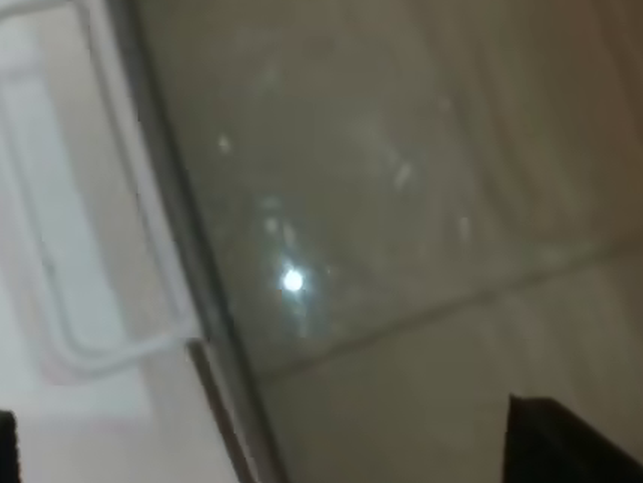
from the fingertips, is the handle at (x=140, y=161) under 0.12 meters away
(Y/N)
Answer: N
